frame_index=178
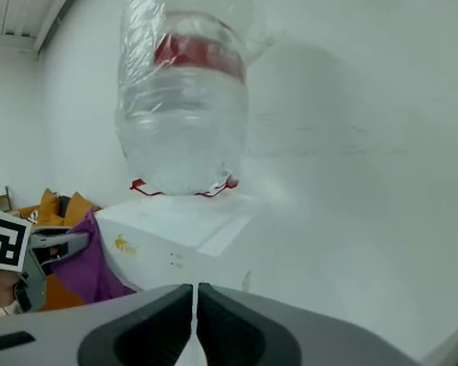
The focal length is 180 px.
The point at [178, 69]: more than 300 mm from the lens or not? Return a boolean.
false
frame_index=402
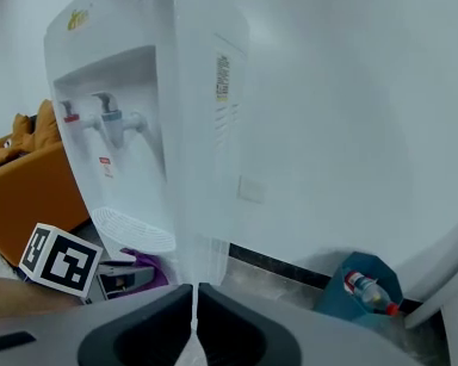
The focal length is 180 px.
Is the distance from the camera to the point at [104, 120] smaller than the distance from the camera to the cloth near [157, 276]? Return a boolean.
true
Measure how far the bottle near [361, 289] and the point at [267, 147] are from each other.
Roughly 530 mm.
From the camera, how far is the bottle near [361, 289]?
Roughly 451 mm.
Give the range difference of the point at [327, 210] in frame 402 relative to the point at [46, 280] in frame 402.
Looks like 440 mm.
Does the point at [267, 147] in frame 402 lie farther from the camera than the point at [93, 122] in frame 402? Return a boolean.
true
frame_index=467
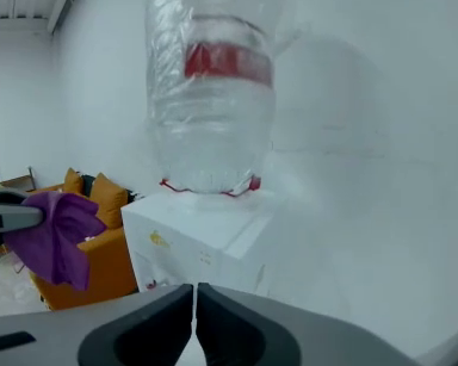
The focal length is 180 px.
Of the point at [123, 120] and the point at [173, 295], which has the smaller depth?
Should be the point at [173, 295].
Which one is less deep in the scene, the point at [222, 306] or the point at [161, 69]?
The point at [222, 306] is closer to the camera.
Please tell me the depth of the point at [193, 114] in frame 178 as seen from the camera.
Estimated at 254 mm.
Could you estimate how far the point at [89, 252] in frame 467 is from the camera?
The camera is 635 mm from the point at [89, 252] in frame 467.
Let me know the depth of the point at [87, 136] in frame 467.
It's about 1293 mm away.
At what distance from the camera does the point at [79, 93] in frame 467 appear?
About 1294 mm.
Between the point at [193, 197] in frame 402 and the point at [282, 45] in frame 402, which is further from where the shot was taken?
I think the point at [282, 45] in frame 402.
